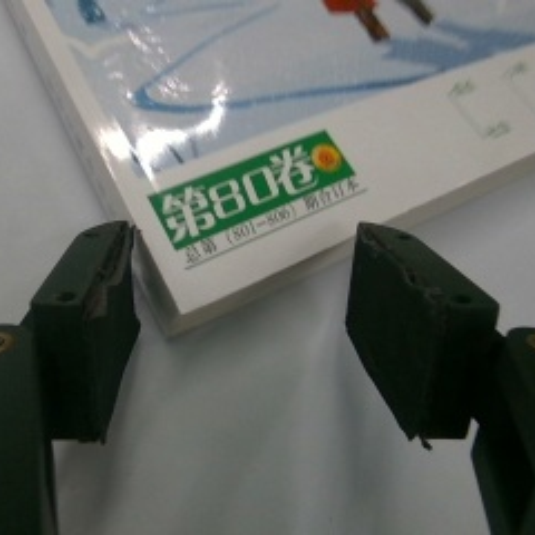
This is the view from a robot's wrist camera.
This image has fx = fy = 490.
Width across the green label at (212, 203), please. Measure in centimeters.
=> My estimate is 1.3 cm.
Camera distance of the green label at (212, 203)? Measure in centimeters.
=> Its depth is about 10.1 cm.
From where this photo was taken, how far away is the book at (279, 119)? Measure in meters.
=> I'd say 0.114 m.
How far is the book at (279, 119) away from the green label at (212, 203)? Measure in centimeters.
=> 3.0 cm or so.
